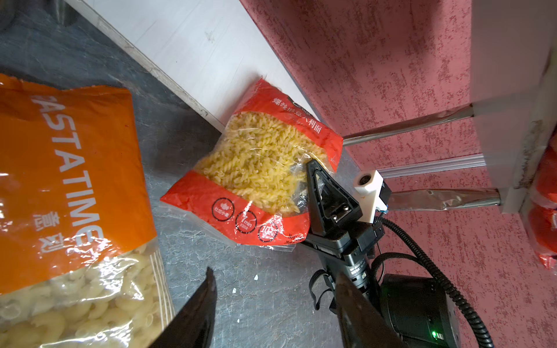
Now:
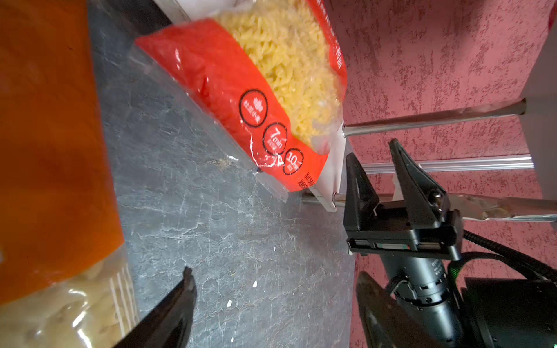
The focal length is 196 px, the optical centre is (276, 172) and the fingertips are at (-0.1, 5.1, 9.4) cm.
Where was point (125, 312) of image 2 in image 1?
[159, 279]
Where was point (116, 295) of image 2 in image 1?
[154, 265]
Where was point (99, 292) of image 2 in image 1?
[145, 262]
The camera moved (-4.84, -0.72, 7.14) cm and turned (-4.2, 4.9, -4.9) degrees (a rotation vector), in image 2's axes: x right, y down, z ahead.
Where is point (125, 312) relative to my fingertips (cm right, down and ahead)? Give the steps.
Same point in image 1: (159, 279)
Lens distortion: small
Without the rotation = (159, 279) rotated by (4.2, -4.9, 4.9) degrees = (131, 255)
Parallax in y = 255 - 312 = -57 px
Pixels from centre = 255 - 172 = 83 px
Depth = (focal length * move down - pixels from centre * move ahead) / parallax = (196 * (-0.72) - 83 * 7.14) / (-57) = (-141.12 - 592.62) / (-57) = -733.74 / (-57) = 12.9 cm
Right of the camera ≈ -10.0 cm
Down from the camera ≈ 8.6 cm
From the fingertips = (right, down, depth) - fingertips = (-10.0, 8.6, 12.9) - (-0.1, 5.1, 9.4) = (-9.9, 3.5, 3.5) cm
If I closed now, would that point be between the fingertips? no
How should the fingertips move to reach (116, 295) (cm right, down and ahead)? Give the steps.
Same point in image 1: (154, 265)
Lens distortion: small
Without the rotation = (154, 265) rotated by (4.2, -4.9, 4.9) degrees = (126, 241)
Parallax in y = 241 - 295 = -54 px
Pixels from centre = 241 - 172 = 69 px
Depth = (focal length * move down - pixels from centre * move ahead) / parallax = (196 * (-0.72) - 69 * 7.14) / (-54) = (-141.12 - 492.66) / (-54) = -633.78 / (-54) = 11.7 cm
Right of the camera ≈ -9.6 cm
Down from the camera ≈ 6.8 cm
From the fingertips = (right, down, depth) - fingertips = (-9.6, 6.8, 11.7) - (-0.1, 5.1, 9.4) = (-9.5, 1.7, 2.3) cm
If I closed now, would that point be between the fingertips? no
